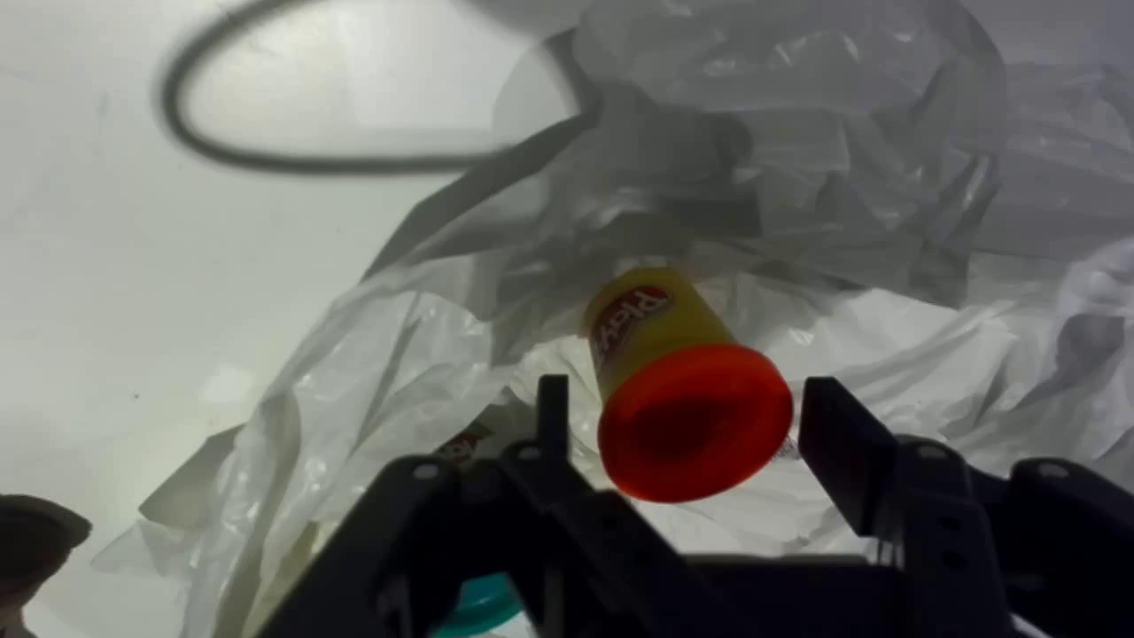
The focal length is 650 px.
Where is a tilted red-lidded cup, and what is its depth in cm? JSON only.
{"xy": [695, 426], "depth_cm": 17.2}
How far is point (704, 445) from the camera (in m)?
0.175
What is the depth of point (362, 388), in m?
0.166
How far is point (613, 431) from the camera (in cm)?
16.8
